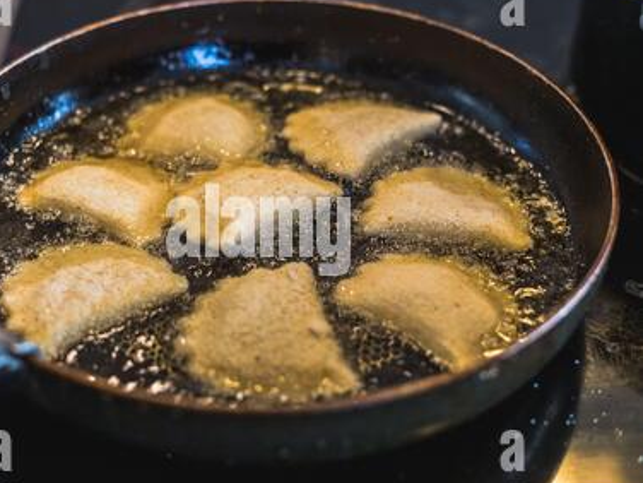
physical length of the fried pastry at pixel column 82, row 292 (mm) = 79
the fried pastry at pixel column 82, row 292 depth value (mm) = 607
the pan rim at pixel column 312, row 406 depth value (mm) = 521
